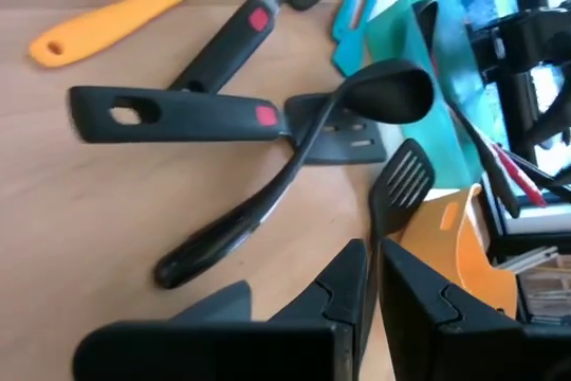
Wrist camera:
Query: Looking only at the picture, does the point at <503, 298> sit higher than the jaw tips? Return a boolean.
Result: False.
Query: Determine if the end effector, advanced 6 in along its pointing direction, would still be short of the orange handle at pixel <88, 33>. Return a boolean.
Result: false
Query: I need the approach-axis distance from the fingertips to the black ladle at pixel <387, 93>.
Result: Approximately 267 mm.
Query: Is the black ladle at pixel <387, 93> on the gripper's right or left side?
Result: Confirmed: right.
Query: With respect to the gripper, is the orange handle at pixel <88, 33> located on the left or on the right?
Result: Left.
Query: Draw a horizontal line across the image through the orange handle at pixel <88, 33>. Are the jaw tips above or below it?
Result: The jaw tips appear below the orange handle at pixel <88, 33> in the image.
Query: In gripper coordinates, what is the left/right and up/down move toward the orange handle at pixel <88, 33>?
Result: You'd move 144 mm left and 74 mm up.
